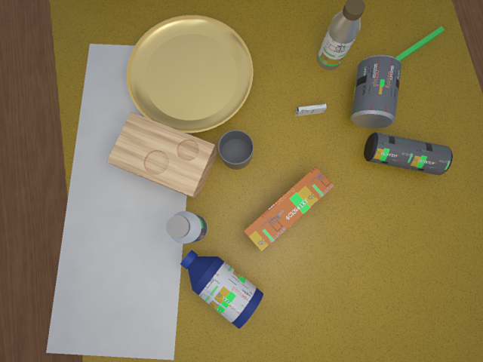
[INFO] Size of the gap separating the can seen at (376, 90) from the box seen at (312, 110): 1.7 inches
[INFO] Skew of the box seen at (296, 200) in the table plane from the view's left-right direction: 42 deg
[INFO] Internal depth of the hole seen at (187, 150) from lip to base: 0.3 inches
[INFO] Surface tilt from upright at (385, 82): 89 deg
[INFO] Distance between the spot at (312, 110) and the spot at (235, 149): 6.2 inches
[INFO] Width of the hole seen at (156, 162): 1.7 inches
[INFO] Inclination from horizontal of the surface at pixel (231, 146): 0 deg
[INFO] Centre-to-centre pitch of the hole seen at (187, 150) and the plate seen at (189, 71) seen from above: 6.4 inches
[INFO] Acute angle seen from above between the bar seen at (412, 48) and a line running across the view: 35 deg
